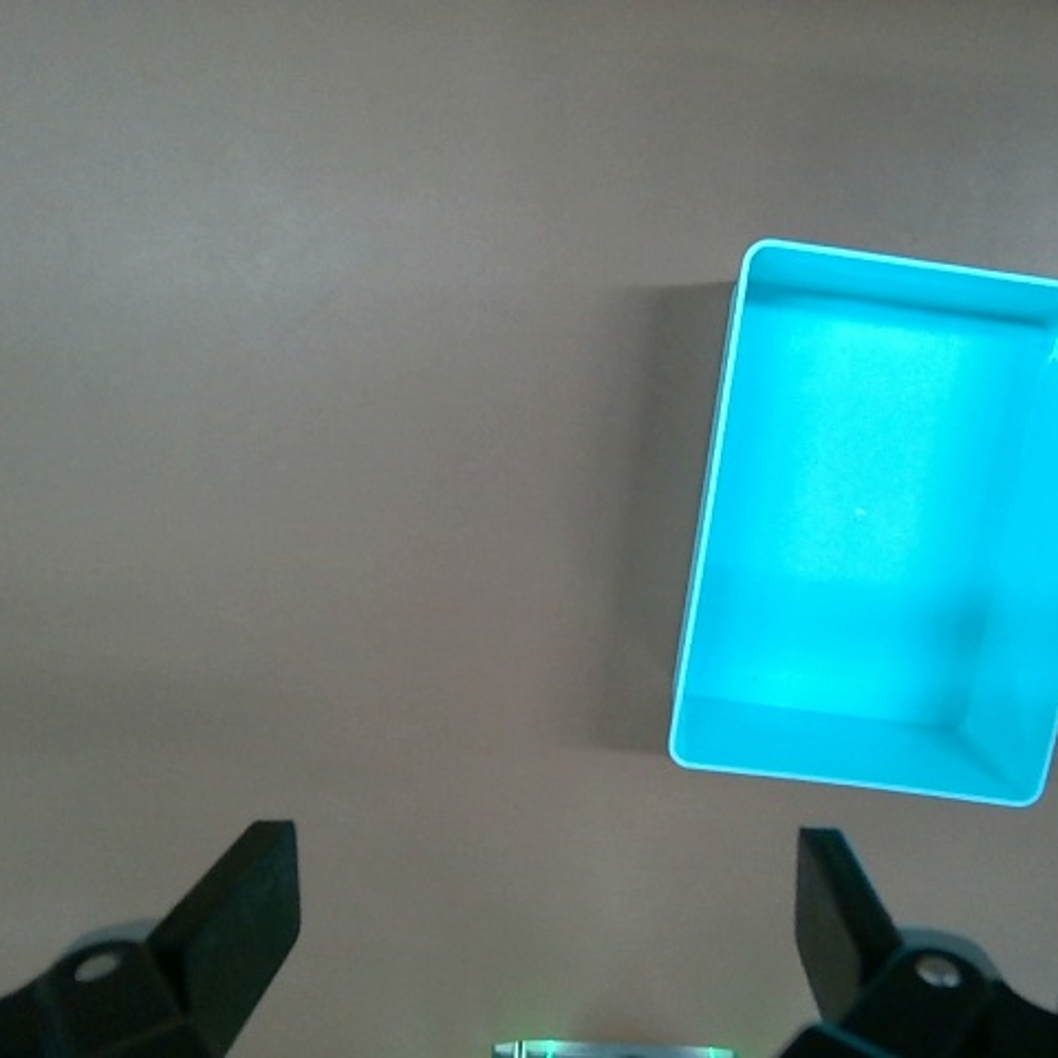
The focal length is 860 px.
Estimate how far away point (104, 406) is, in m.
0.60
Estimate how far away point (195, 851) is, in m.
0.66
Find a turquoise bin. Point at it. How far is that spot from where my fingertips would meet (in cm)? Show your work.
Where the fingertips would meet: at (555, 843), depth ≈ 16.4 cm
Turquoise bin: at (922, 419), depth ≈ 60.3 cm
Ahead = object depth - fingertip depth = 60.3 - 16.4 = 43.9 cm
Right of the fingertips ≈ 23.1 cm
Down from the fingertips ≈ -14.0 cm
Total distance = √(ahead² + right² + down²) = √(43.9² + 23.1² + (-14.0)²) = 51.5 cm
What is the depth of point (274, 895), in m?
0.14
